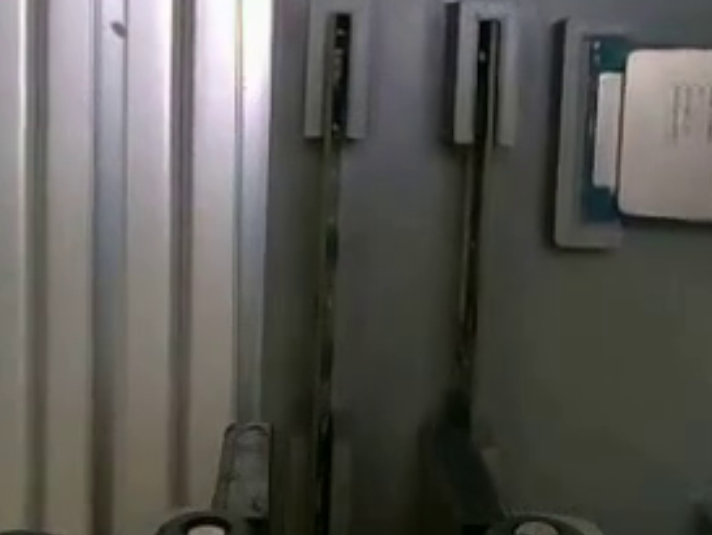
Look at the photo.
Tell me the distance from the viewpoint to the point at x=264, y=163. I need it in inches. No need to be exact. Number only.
11
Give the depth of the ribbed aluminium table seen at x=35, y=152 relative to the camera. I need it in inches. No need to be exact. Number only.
11
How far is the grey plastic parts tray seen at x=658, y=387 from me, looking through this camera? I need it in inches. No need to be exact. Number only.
11
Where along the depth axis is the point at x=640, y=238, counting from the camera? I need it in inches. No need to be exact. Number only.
11
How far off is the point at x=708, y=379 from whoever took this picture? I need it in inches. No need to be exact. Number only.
11
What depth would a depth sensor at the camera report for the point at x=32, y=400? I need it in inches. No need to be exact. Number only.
11
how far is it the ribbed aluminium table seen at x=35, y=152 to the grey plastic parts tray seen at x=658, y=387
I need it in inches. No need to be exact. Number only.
7
